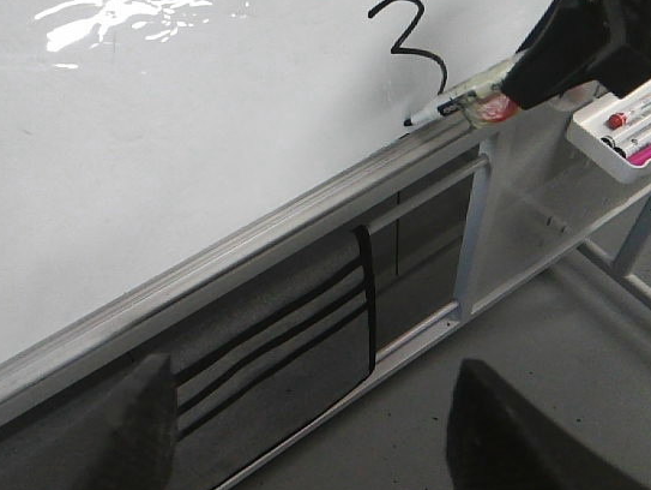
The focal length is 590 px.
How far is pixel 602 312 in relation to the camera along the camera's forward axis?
1.228 m

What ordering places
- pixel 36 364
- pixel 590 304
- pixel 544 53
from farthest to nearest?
pixel 590 304, pixel 36 364, pixel 544 53

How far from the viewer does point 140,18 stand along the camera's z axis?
30.7 cm

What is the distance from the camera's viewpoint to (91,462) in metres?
0.075

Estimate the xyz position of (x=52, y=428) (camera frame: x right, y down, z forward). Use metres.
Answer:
(-0.194, 0.130, 0.424)

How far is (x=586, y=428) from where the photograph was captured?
109.1cm

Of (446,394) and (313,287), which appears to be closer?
(313,287)

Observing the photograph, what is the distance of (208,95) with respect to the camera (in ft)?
1.089

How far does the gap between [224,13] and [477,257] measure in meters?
0.430

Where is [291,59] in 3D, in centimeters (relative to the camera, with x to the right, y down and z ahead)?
(-2.0, -11.0, 34.8)

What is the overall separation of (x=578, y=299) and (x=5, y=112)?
119.0 cm

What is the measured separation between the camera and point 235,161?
34.9cm

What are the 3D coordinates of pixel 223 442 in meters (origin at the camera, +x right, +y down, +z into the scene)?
(-0.101, 0.195, 0.590)

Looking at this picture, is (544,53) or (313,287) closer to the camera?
(544,53)

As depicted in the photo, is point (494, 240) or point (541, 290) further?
point (541, 290)

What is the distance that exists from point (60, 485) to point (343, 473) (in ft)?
3.512

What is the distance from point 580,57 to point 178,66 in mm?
207

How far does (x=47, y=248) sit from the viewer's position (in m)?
0.315

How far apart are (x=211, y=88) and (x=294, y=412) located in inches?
16.16

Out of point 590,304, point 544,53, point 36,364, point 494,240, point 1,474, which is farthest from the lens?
point 590,304

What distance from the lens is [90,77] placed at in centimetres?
30.3

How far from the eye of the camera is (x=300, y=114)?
0.359m

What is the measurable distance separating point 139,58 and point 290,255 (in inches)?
7.71
